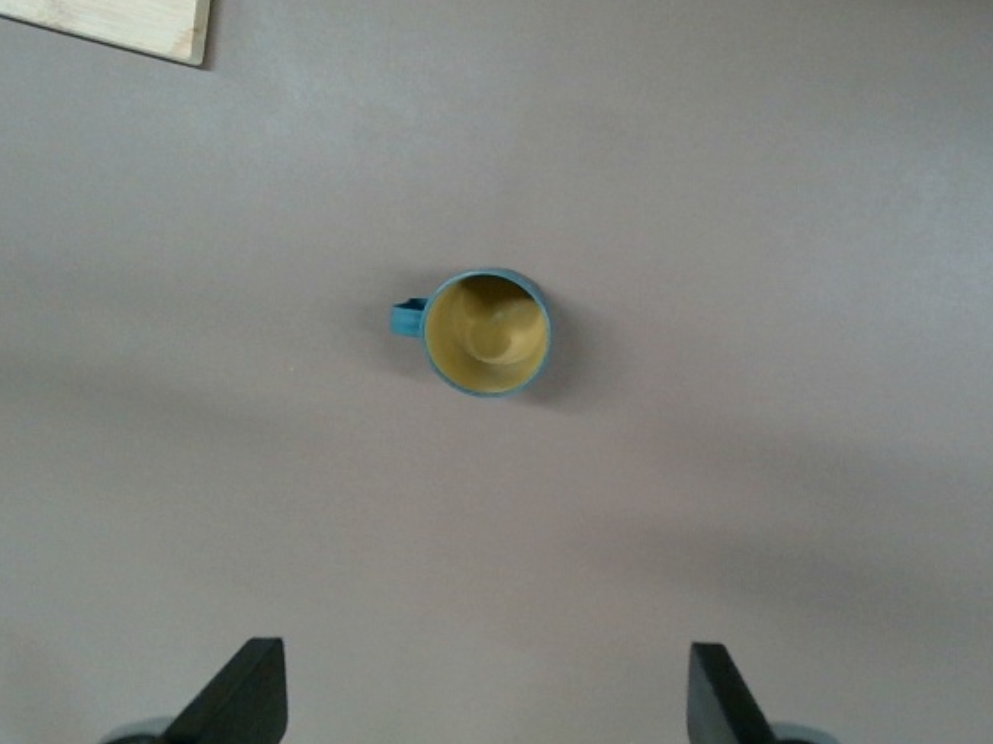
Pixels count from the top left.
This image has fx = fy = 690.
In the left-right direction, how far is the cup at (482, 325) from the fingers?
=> 1.1in left
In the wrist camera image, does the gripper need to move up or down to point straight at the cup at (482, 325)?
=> Up
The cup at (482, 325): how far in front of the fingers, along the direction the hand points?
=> About 14.7in
